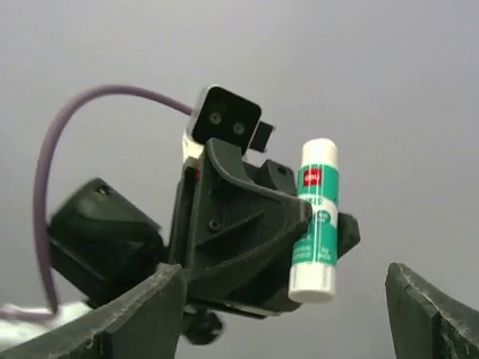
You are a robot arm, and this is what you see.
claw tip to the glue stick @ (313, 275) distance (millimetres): 32
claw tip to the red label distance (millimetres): 64
